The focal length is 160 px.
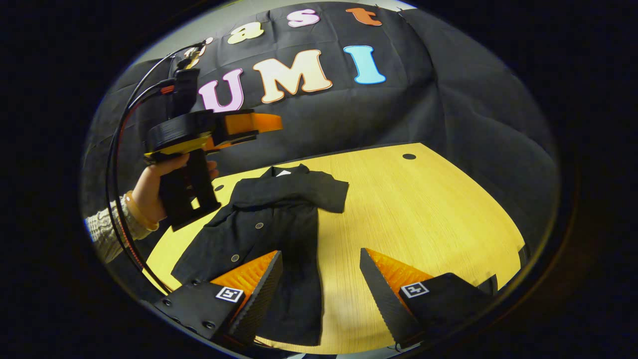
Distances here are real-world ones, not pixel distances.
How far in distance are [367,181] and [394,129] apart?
540mm

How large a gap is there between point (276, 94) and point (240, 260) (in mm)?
780

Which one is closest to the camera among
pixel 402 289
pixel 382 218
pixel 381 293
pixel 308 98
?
pixel 402 289

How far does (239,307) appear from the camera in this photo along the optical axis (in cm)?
5.8

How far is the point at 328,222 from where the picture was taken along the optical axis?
340 millimetres

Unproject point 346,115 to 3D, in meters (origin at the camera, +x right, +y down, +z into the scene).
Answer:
(0.151, -0.439, 0.706)

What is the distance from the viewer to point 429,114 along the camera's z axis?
671 mm

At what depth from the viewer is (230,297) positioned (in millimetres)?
61

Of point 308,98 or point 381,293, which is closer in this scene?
point 381,293

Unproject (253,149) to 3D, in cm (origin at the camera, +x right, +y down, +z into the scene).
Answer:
(-32.9, -27.7, 80.6)

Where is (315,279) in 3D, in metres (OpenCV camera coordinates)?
(0.000, 0.151, 0.229)

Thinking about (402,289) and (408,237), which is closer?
(402,289)

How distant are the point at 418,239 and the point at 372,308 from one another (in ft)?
0.522

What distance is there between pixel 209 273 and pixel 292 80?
0.878m

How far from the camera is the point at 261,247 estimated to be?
29.9 cm

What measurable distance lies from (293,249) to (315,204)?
5.38 inches

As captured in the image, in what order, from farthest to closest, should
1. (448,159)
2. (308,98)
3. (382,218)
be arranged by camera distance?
(448,159)
(308,98)
(382,218)

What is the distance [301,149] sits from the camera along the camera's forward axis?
81.1 cm

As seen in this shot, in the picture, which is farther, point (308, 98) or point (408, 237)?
point (308, 98)

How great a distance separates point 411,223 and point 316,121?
0.673 m

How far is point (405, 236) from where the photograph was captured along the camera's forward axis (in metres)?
0.259

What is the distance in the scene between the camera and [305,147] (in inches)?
31.64

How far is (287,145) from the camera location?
2.613 ft
